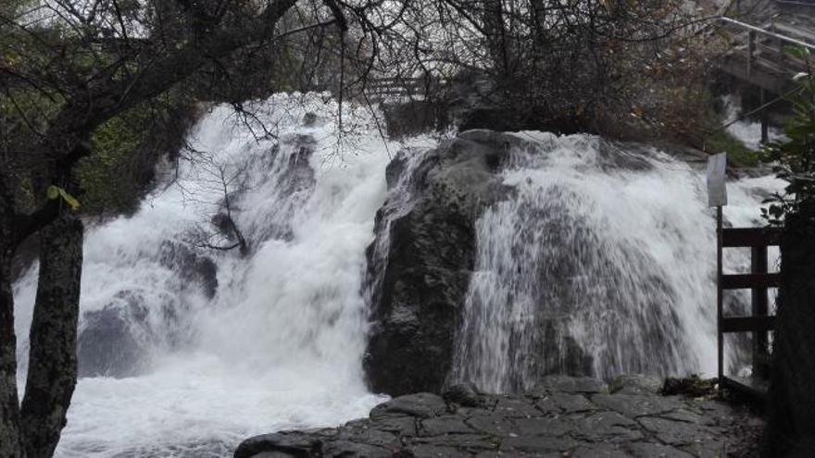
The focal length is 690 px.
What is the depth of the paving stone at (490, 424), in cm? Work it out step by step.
Endpoints: (465, 421), (512, 427)
Physical size ≈ 36.7 cm
Apparent size = √((512 − 465)² + (427 − 421)²) = 47 px
Distance = focal length × physical size / apparent size = 690 × 36.7 / 47 = 538.8 cm
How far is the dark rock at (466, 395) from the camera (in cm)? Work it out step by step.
Endpoints: (442, 393), (483, 396)
Physical size ≈ 35.7 cm
Apparent size = √((483 − 442)² + (396 − 393)²) = 41 px
Distance = focal length × physical size / apparent size = 690 × 35.7 / 41 = 600.8 cm
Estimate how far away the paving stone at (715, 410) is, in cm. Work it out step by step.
Endpoints: (693, 401), (739, 418)
Physical size ≈ 37.8 cm
Apparent size = √((739 − 693)² + (418 − 401)²) = 49 px
Distance = focal length × physical size / apparent size = 690 × 37.8 / 49 = 532.3 cm
